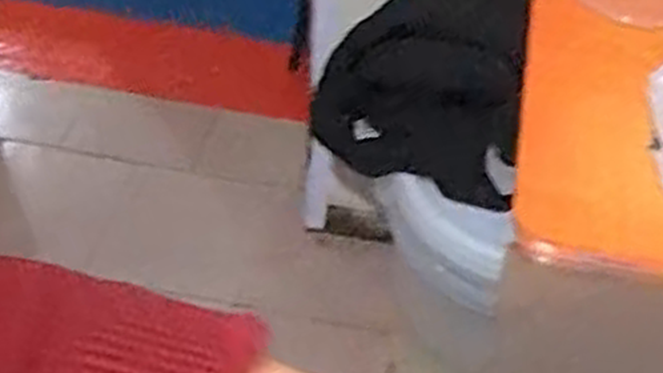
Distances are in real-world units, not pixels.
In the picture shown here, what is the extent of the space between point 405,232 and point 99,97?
0.995 m

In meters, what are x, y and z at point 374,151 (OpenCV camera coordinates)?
(0.061, -0.050, 1.328)

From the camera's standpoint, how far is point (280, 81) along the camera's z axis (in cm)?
231.6

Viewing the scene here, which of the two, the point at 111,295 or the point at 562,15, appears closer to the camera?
the point at 111,295

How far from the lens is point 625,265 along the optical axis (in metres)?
0.835

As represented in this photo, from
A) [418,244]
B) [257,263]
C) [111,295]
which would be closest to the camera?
[111,295]

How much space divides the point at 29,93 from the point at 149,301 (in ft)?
6.039

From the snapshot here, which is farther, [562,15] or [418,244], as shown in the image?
[418,244]

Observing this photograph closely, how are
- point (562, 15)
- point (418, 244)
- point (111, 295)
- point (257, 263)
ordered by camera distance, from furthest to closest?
point (257, 263) → point (418, 244) → point (562, 15) → point (111, 295)

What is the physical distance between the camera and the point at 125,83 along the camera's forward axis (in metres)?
2.319

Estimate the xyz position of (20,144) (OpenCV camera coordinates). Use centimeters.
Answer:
(-68.5, -9.3, 208.9)

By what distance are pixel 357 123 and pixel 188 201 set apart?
72.2 centimetres

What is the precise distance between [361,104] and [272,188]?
0.625m

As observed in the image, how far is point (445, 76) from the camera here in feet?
3.956

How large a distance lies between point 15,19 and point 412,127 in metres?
1.383

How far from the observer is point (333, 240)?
184.8 cm

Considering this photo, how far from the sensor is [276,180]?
1.904 meters

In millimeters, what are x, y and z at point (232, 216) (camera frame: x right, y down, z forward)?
(-202, 60, 1939)

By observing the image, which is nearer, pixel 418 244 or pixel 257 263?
pixel 418 244

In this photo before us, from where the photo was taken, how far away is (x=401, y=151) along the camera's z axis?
51.27 inches

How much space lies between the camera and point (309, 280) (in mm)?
1880

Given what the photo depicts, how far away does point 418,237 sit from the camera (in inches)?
52.50

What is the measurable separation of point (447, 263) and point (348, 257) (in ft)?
1.804
